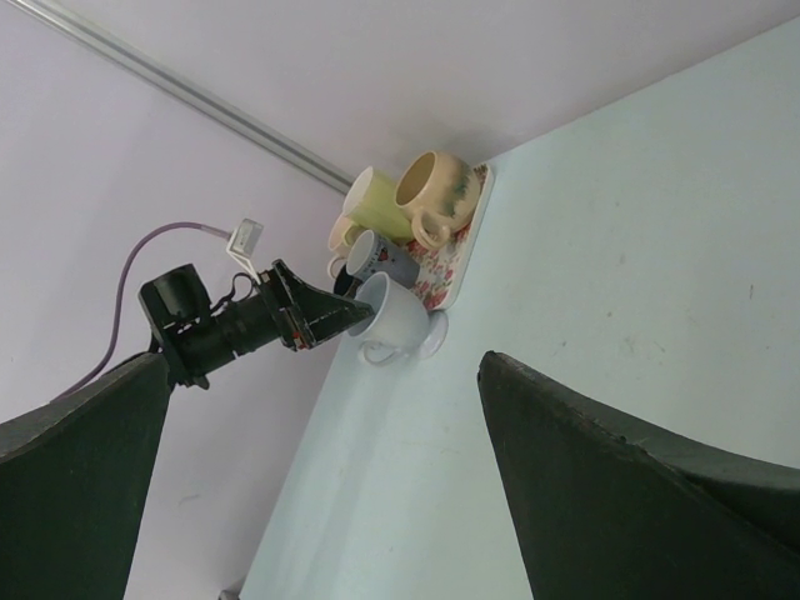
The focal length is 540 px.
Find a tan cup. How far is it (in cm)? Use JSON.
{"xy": [436, 193], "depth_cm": 66.4}
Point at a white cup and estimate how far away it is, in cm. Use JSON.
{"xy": [404, 331], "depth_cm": 65.2}
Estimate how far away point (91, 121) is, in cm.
84.8
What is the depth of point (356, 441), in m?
0.714
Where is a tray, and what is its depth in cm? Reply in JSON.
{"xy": [444, 263], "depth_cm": 71.2}
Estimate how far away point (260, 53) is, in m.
0.742
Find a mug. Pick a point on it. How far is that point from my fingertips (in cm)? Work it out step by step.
Where the fingertips would meet: pixel (323, 364), depth ≈ 14.9 cm
Mug: pixel (374, 256), depth ≈ 72.5 cm
Forward = object depth - fingertip depth = 72.5 - 14.9 = 57.6 cm
Right of the fingertips ≈ 6.6 cm
Down from the fingertips ≈ -7.8 cm
Total distance = sqrt(forward^2 + right^2 + down^2) = sqrt(57.6^2 + 6.6^2 + (-7.8)^2) = 58.5 cm
